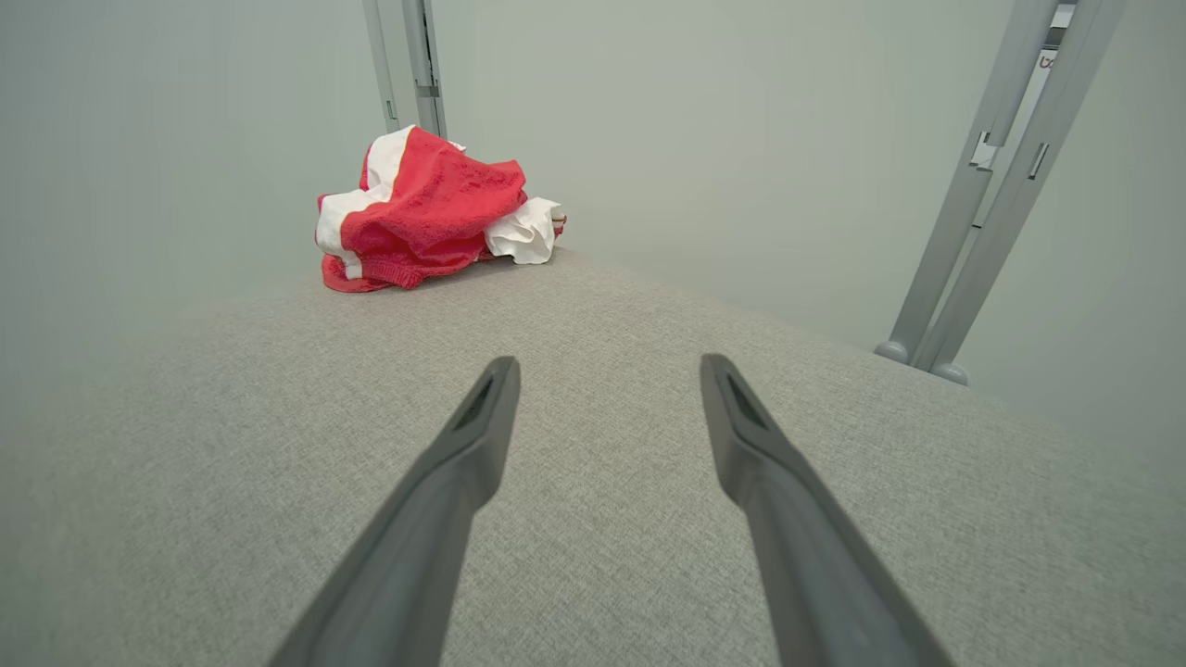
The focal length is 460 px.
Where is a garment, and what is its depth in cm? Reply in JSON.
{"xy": [421, 213], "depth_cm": 39.2}
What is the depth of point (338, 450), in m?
0.24
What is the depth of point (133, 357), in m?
0.33
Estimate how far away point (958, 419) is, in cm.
27.6
